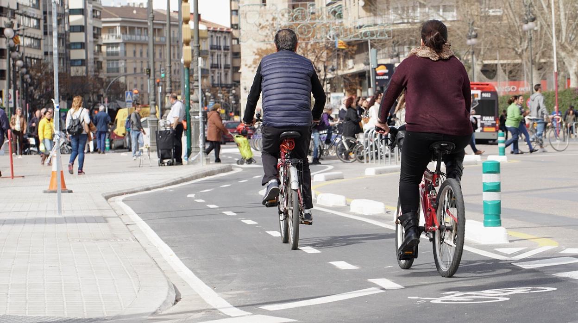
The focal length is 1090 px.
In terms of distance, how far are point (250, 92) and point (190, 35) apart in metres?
18.3

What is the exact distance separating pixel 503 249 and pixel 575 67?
4930 cm

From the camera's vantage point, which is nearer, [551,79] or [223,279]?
[223,279]

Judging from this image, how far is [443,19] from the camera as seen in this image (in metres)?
66.2

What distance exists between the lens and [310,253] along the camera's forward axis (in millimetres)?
9891

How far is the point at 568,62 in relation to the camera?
57125 millimetres

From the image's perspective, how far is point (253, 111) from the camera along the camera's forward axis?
10586mm

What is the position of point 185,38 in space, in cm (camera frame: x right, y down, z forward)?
(-266, -315, 2797)

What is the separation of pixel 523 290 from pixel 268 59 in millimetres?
3785

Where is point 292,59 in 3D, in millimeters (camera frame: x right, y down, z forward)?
(32, -933, 10023)

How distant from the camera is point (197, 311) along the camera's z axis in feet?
23.1

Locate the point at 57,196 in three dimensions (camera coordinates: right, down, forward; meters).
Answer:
(-3.01, 0.46, 14.23)

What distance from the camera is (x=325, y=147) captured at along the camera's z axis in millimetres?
33312

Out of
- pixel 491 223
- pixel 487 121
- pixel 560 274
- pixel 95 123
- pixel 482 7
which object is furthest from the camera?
pixel 482 7

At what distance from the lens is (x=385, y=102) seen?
8.16 metres

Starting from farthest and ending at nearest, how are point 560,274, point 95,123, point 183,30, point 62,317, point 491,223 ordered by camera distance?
point 95,123 → point 183,30 → point 491,223 → point 560,274 → point 62,317

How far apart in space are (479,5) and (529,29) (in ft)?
47.3

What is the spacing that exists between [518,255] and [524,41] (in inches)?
2121

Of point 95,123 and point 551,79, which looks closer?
point 95,123

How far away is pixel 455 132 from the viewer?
7867 millimetres

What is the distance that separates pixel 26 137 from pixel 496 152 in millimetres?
19590

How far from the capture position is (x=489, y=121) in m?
47.1

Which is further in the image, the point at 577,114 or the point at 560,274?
the point at 577,114
